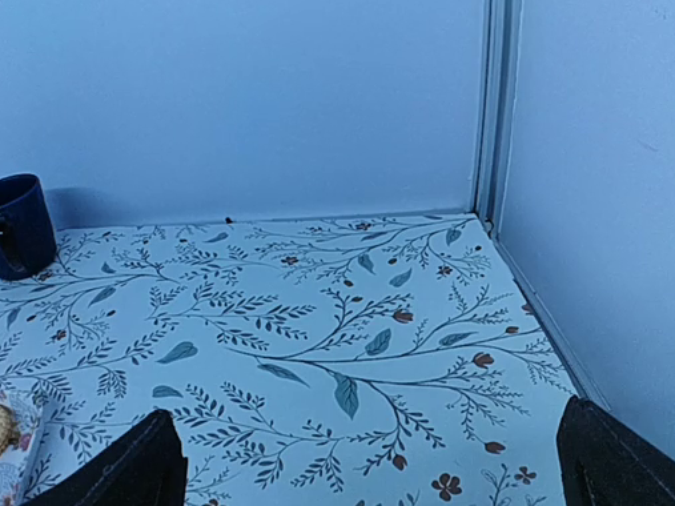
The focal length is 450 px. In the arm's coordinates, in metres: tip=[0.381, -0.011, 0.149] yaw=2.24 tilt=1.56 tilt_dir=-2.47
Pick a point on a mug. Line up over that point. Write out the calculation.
Mug: pixel (8, 213)
Where the gripper would land: below the picture
Gap right in the picture ~ -0.340 m
Gap up in the picture ~ 0.238 m
Picture right, in the arm's axes = (cos(yaw), sin(yaw)) = (cos(2.24), sin(2.24)) = (-0.620, 0.784)
Picture up, in the arm's axes = (-sin(yaw), cos(yaw)) = (-0.784, -0.620)
Move = gap right * picture right + gap up * picture up = -0.340 * (-0.620, 0.784) + 0.238 * (-0.784, -0.620) = (0.024, -0.414) m
New position = tip + move = (0.381, -0.011) + (0.024, -0.414) = (0.405, -0.425) m
Length of the move = sqrt(0.024**2 + (-0.414)**2) = 0.415 m
Already lined up (within 0.02 m)? 0.415 >= 0.02, so no
